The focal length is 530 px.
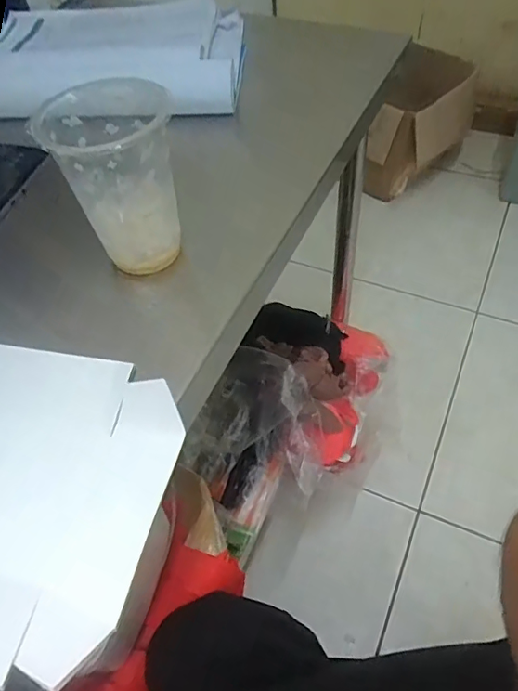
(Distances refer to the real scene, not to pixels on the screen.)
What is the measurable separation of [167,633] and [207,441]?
0.34 m

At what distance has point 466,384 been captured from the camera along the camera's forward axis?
1432 mm

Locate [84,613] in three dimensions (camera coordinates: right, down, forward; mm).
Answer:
(-87, 134, 265)

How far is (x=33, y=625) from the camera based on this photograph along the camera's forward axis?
0.26 m

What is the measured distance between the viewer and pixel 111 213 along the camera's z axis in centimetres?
39.7

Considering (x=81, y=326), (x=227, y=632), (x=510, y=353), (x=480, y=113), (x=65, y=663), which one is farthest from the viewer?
(x=480, y=113)

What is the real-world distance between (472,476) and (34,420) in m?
1.08

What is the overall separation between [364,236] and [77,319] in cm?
113.4

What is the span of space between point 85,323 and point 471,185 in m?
1.59

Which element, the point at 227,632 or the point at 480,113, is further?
the point at 480,113

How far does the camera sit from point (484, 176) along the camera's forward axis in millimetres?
1984

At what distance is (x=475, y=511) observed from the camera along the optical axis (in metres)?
1.13

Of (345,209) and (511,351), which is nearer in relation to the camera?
(345,209)

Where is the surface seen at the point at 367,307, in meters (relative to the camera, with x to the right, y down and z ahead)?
(0.338, -0.117, 1.649)

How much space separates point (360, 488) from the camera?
1.18 meters

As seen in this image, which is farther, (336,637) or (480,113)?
(480,113)

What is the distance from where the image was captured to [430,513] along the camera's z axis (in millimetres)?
1138

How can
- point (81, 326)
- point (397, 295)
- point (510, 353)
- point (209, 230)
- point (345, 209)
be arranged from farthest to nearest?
point (397, 295) → point (510, 353) → point (81, 326) → point (345, 209) → point (209, 230)

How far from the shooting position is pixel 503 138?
1.99m

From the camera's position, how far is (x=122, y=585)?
0.27m

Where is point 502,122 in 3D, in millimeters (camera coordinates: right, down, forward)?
(1010, -926, 2189)

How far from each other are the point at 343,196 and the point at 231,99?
0.35m

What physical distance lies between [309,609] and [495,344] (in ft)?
2.92
